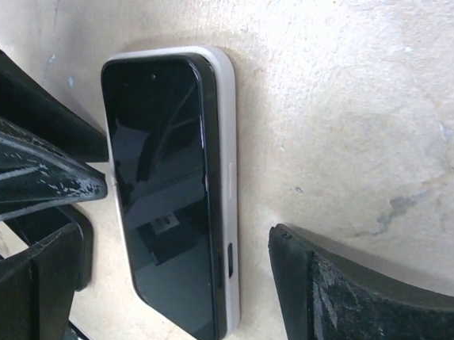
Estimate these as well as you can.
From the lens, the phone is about 160 mm away.
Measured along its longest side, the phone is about 146 mm.
